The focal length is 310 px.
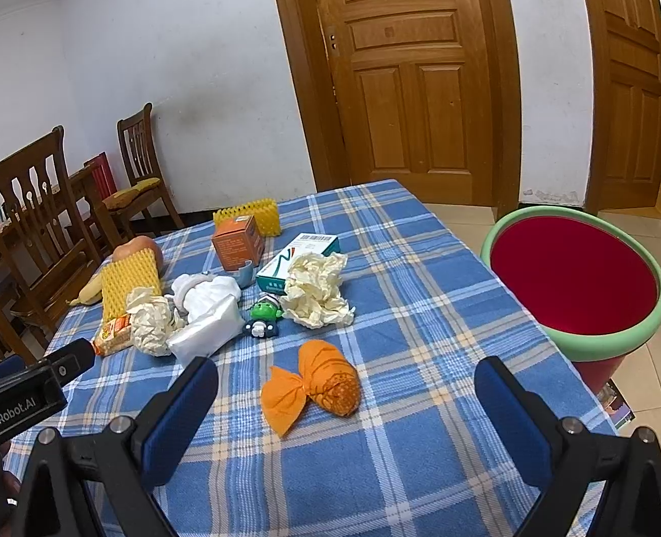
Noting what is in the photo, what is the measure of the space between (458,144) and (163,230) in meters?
2.019

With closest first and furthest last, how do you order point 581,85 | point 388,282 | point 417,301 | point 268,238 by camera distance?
point 417,301 < point 388,282 < point 268,238 < point 581,85

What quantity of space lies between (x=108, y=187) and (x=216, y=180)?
0.976 metres

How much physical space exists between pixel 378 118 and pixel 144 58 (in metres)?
1.463

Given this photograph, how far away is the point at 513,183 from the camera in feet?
3.833

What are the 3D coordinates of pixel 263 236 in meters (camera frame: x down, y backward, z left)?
(-0.043, -0.404, 0.089)

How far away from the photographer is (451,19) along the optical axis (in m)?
0.994

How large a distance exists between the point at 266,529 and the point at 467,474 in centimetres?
11.6

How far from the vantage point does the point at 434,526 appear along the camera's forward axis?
112 millimetres

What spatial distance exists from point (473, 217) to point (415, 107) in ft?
2.025

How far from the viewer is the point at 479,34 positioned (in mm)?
987

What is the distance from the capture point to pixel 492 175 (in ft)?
4.522

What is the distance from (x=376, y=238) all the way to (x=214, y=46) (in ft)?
4.989

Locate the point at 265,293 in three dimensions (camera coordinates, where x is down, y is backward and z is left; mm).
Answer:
(25, -309, 66)

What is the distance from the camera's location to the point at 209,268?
37.4cm

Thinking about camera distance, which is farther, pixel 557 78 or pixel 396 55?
pixel 396 55

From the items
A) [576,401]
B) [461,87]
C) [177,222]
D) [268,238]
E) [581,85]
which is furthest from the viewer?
[177,222]

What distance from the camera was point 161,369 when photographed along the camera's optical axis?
0.795ft

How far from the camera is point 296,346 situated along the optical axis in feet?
0.793

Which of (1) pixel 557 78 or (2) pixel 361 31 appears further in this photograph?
(2) pixel 361 31

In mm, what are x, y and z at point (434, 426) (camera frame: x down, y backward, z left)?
(95, -163, -62)

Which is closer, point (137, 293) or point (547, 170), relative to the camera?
point (137, 293)

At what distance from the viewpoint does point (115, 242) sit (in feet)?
3.960
